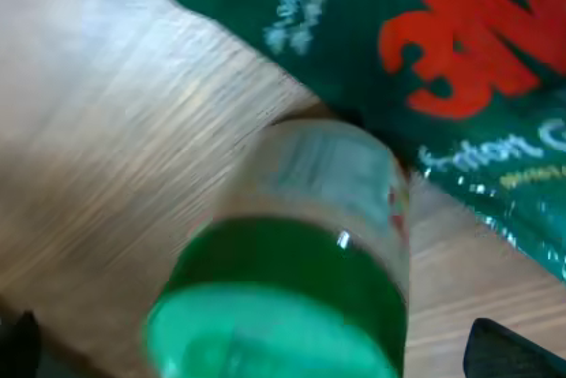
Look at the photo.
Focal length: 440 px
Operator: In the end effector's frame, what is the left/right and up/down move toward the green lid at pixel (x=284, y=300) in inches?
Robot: right by 0.3 in / up by 0.2 in
